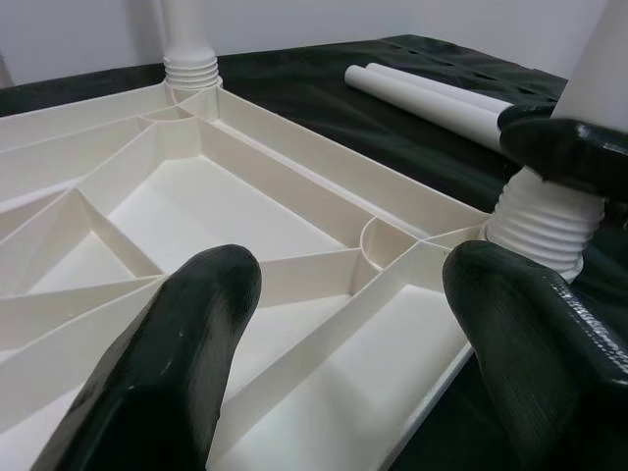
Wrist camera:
point (x=257, y=172) ↔ point (x=407, y=120) distance (centimetres): 20
point (x=337, y=369) ↔ point (x=521, y=343) distance (centimetres): 10
point (x=537, y=299) ↔ point (x=400, y=295) distance (centimetres): 12
